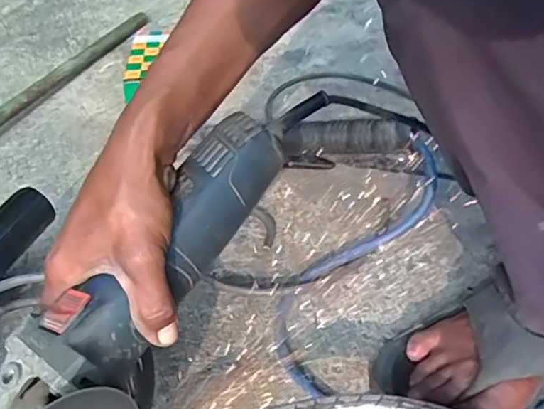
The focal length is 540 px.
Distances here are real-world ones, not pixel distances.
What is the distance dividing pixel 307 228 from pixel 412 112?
0.917ft

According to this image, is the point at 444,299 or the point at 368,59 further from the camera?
the point at 368,59

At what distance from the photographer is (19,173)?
2.121 feet

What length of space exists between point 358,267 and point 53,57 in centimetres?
62.3

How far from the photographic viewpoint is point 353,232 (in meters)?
0.581

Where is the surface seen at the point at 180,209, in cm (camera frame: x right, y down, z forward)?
(-5.7, 0.3, 33.1)

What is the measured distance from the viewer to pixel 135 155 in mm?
299

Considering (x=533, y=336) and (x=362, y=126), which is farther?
(x=362, y=126)

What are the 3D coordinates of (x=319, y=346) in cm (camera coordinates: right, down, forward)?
(4.1, 12.6, 47.9)

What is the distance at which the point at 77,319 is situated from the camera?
28.7cm

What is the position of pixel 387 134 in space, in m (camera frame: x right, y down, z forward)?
(0.107, -0.064, 0.548)

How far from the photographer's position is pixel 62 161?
662mm

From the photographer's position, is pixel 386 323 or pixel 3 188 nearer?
pixel 386 323

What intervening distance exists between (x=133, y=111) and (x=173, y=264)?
0.301 ft

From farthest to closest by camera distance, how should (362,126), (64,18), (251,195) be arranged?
(64,18) → (362,126) → (251,195)

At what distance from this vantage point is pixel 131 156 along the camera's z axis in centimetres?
29.8

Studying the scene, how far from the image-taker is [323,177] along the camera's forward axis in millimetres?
647

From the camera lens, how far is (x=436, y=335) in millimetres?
451

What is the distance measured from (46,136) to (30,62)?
7.96 inches

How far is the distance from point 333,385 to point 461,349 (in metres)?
0.103

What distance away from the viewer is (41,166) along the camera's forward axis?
2.145 feet

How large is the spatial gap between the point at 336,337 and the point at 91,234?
0.271m

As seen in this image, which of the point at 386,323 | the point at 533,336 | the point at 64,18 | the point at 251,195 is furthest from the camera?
the point at 64,18
